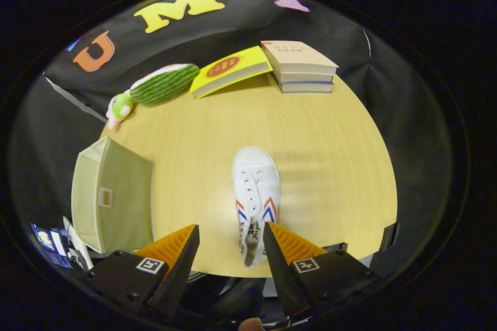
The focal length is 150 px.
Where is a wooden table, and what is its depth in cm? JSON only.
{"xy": [328, 152], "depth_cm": 27.3}
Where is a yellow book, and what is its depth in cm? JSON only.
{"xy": [229, 69], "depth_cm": 34.2}
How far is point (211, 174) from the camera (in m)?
0.322
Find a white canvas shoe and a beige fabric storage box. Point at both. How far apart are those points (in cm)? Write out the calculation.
White canvas shoe: at (254, 193), depth: about 23.9 cm
Beige fabric storage box: at (112, 198), depth: about 22.4 cm
Gap in the image plane: about 28.4 cm
Depth gap = 23.9 - 22.4 = 1.5 cm
Distance = sqrt(gap in the image plane^2 + depth gap^2) = sqrt(28.4^2 + 1.5^2) = 28.4 cm
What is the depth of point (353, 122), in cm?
27.8
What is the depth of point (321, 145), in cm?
28.4
